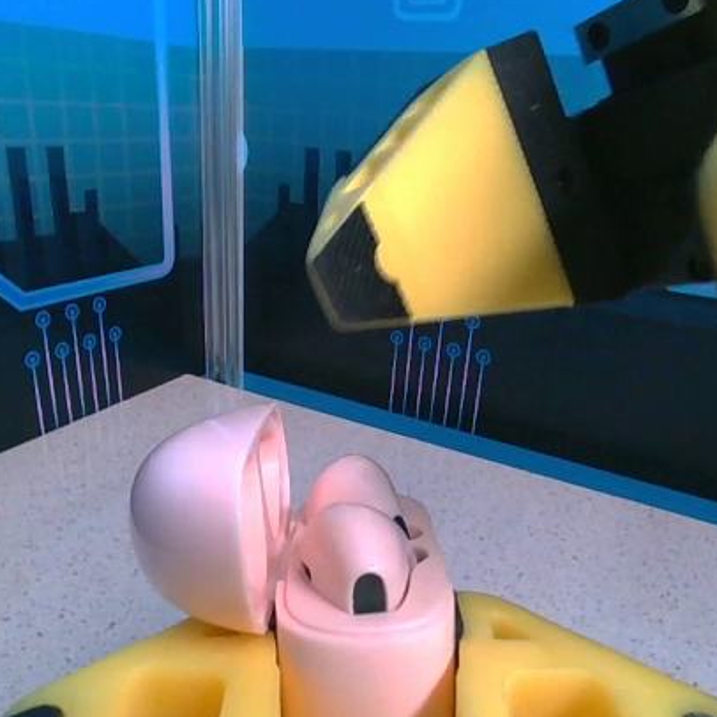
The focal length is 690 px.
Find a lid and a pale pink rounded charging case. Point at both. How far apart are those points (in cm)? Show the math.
Lid: at (209, 504), depth ≈ 7.1 cm
Pale pink rounded charging case: at (350, 580), depth ≈ 7.1 cm
Offset in the image plane ≈ 1.7 cm
Depth offset = 7.1 − 7.1 = 0.0 cm
Total distance = √(offset in the image plane² + depth offset²) = √(1.7² + 0.0²) = 1.7 cm
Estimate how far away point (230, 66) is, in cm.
81.5
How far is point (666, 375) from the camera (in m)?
0.691
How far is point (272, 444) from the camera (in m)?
0.091
